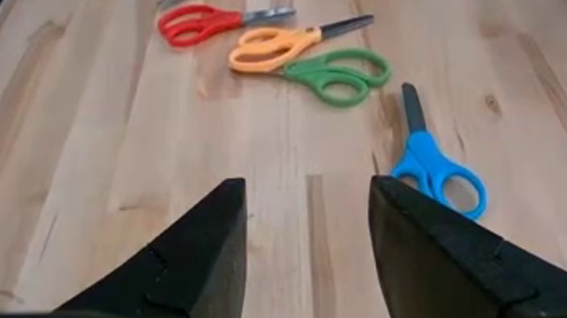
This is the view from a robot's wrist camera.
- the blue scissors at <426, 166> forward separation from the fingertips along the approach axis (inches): 7.5
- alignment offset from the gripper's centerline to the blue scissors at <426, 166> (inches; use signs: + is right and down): [3.3, 3.3]
